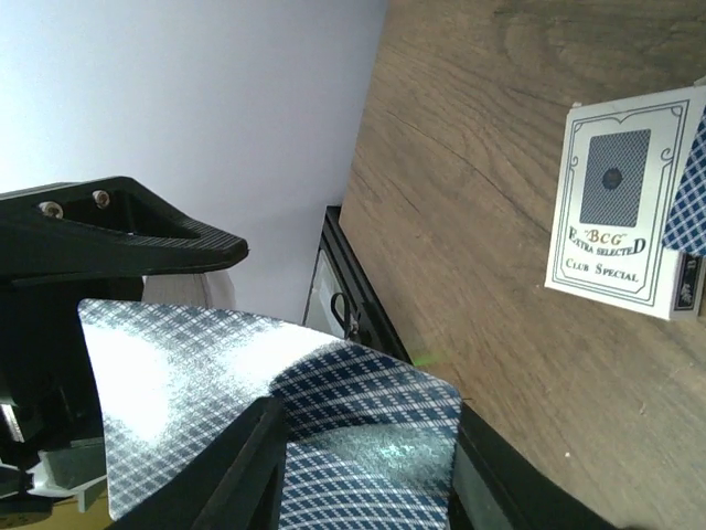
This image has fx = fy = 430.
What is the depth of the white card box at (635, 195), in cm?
17.8
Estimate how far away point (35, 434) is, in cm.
16.4
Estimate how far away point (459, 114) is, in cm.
33.1
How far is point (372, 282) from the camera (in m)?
0.49
